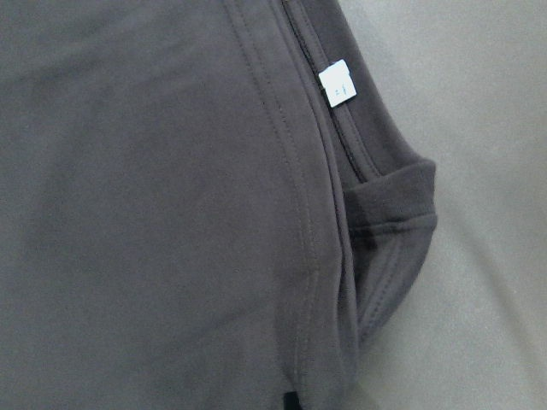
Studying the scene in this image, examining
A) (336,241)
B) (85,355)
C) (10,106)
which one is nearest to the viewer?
(336,241)

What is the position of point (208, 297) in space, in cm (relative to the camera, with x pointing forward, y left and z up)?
(19.1, 3.2, -4.6)

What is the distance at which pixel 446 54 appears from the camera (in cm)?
18.3

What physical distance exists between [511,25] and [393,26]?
0.053 metres

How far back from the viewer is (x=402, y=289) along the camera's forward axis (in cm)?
17.2

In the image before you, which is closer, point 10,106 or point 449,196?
point 449,196

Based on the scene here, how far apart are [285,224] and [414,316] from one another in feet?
0.241

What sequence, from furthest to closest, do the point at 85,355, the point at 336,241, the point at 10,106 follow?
the point at 10,106 → the point at 85,355 → the point at 336,241

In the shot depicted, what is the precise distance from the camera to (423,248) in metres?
0.175

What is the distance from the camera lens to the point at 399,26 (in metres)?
0.185

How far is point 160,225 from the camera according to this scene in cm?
20.3

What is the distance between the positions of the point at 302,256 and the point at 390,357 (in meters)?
0.062

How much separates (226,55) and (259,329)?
0.452ft

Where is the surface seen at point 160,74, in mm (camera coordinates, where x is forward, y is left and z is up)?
(212, 61, 69)

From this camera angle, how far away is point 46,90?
0.724ft

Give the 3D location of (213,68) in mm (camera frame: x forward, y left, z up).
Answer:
(205, 32, 70)

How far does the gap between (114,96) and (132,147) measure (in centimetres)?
3.1

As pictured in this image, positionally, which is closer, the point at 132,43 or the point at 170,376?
the point at 170,376

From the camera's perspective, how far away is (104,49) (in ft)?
0.715

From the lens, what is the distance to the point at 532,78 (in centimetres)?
18.0

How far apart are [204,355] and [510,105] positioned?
0.184m

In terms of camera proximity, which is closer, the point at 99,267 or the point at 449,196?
the point at 449,196

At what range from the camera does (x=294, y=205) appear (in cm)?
18.7
